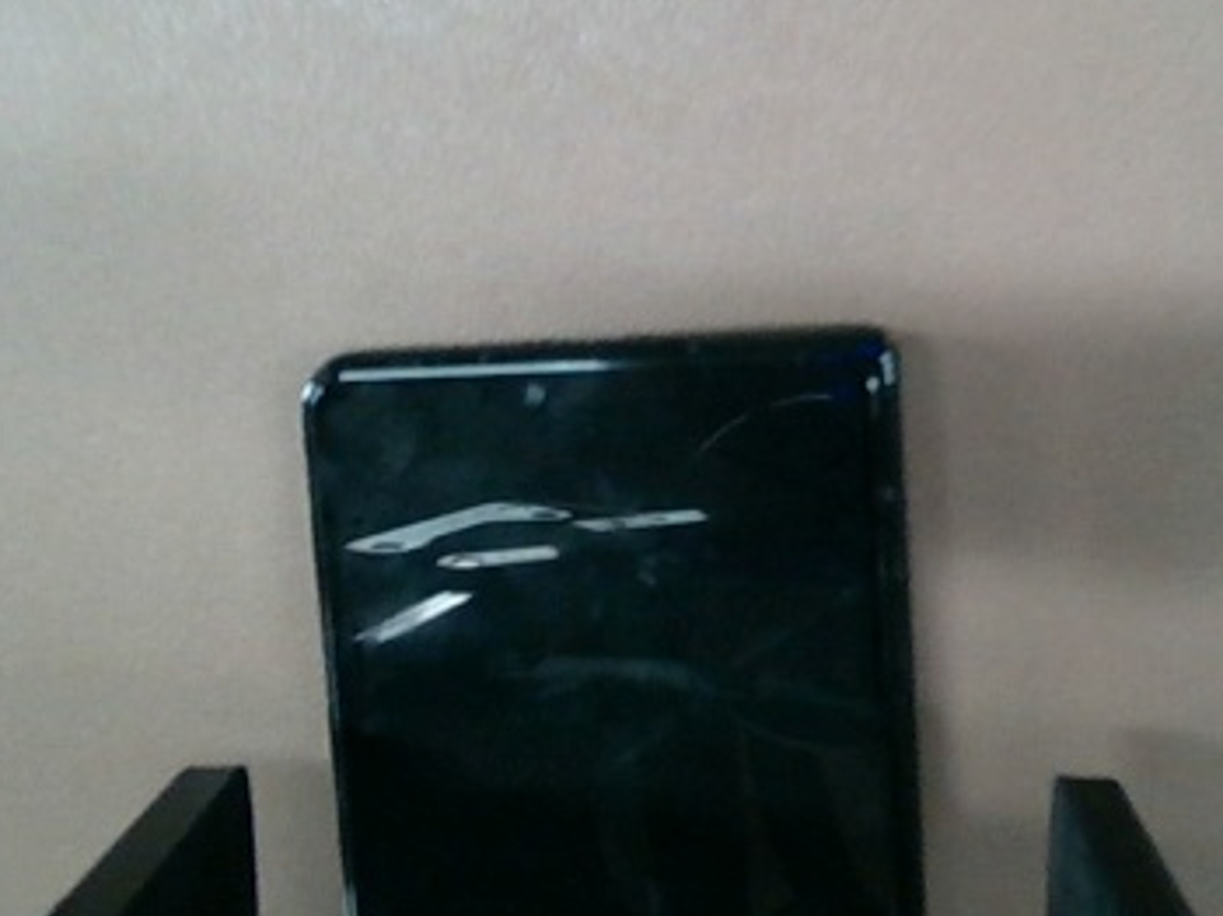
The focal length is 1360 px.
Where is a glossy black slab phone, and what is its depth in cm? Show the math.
Position in the image: (616, 564)
Edges: (338, 766), (913, 737)
Span in pixels = sqrt((913 - 338)^2 + (766 - 737)^2) = 576 px
Real span: about 7.1 cm
Distance from the camera = focal length * real span / span in pixels = 1360 * 7.1 / 576 = 16.8 cm
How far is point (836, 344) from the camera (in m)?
0.158
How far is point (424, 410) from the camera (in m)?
0.164
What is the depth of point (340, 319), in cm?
17.0
